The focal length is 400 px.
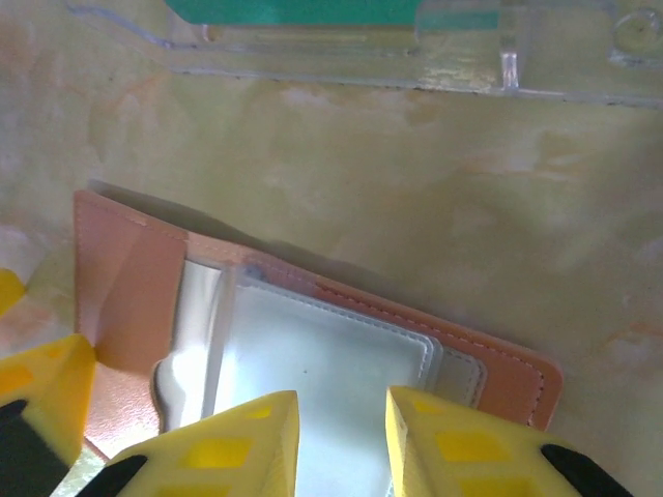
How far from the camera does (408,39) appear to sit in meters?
0.090

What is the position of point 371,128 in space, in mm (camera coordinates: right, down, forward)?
(9, -29, 97)

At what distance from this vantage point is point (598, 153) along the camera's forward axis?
7.7 centimetres

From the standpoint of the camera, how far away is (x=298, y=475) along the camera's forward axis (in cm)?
11.5

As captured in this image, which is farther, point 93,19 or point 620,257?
point 93,19

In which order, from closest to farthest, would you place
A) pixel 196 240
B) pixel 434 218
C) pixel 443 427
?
1. pixel 443 427
2. pixel 434 218
3. pixel 196 240

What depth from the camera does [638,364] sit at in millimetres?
78

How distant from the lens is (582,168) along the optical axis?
7.8cm

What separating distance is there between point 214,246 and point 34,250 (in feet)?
0.341

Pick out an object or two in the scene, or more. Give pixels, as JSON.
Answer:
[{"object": "clear tray", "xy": [414, 57]}]

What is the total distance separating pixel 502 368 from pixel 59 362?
0.134 m

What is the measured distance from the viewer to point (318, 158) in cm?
10.4

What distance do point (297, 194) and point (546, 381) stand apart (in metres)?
0.074

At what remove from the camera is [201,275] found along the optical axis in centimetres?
12.3

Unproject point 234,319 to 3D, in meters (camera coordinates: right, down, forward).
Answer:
(-0.029, 0.021, 0.118)

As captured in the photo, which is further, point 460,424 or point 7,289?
point 7,289

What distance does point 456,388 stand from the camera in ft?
0.308

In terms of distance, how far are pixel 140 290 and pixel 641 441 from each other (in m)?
0.142
